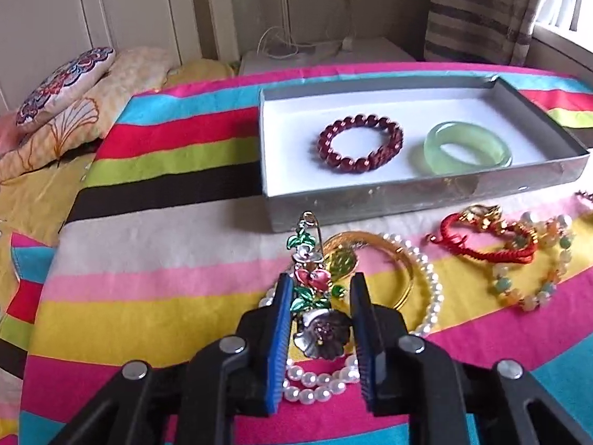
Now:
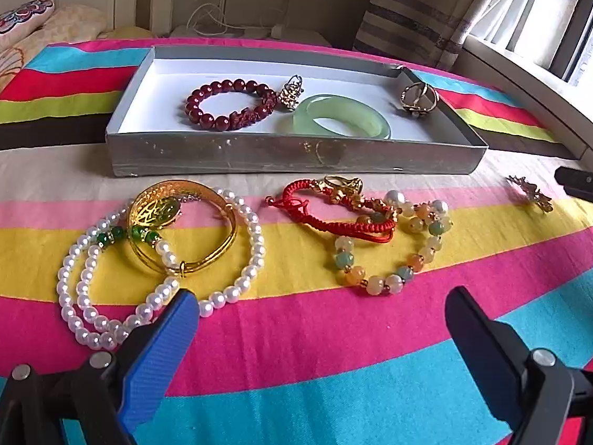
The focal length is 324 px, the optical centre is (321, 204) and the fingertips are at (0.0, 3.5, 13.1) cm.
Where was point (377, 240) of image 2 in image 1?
[524, 262]
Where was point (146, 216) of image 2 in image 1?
[325, 270]
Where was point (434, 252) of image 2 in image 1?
[566, 264]
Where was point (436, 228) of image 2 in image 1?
[565, 242]
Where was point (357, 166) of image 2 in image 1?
[492, 192]
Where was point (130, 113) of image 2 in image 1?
[269, 165]
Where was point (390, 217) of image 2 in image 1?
[531, 240]
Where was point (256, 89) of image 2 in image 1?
[378, 123]
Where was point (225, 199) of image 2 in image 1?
[392, 244]
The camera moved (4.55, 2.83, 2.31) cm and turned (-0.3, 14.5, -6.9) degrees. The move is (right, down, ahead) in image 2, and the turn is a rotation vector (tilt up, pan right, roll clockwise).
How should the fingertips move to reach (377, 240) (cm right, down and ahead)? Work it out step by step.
Same point in image 1: (524, 262)
Lens distortion: too large to triangulate
Estimated depth: about 17.9 cm
Right of the camera = (x - centre x) * depth / focal length = (377 - 321) * 17.9 / 324 = 3.1 cm
Down from the camera = (y - centre y) * depth / focal length = (240 - 204) * 17.9 / 324 = 2.0 cm
From the fingertips = (right, down, depth) - fingertips = (3.1, 2.0, 17.9) - (0.0, 3.5, 13.1) = (3.1, -1.5, 4.8) cm
Between the fingers? no
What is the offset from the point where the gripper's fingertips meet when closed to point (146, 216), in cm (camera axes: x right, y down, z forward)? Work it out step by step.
Same point in image 1: (325, 270)
Lens distortion: too large to triangulate
Estimated depth: about 15.3 cm
Right of the camera: about -9.2 cm
Down from the camera: about 0.6 cm
From the fingertips = (right, down, depth) - fingertips = (-9.2, 0.6, 15.3) - (0.0, 3.5, 13.1) = (-9.2, -2.9, 2.2) cm
Between the fingers? no
